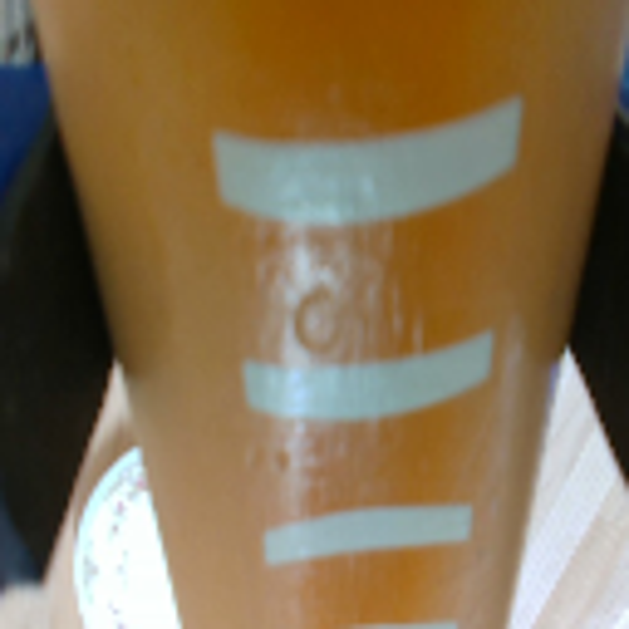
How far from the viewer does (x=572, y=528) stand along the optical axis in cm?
43.9

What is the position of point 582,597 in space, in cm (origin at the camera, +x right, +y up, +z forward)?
(20.1, -16.0, 46.2)

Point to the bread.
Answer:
[321, 297]

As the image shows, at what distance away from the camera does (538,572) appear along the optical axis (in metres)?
0.462

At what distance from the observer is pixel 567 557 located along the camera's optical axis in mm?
450

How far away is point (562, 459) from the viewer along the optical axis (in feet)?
1.376

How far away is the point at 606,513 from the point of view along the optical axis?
0.428m

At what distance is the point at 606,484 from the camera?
418 millimetres

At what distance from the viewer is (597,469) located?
1.359 feet

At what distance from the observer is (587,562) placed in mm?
449
